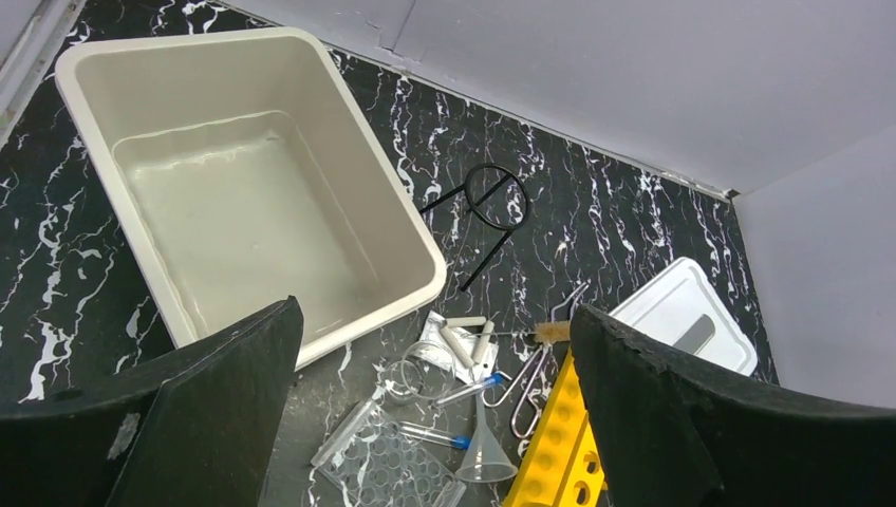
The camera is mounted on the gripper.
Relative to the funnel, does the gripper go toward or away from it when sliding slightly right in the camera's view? toward
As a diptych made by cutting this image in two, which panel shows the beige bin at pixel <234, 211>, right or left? left
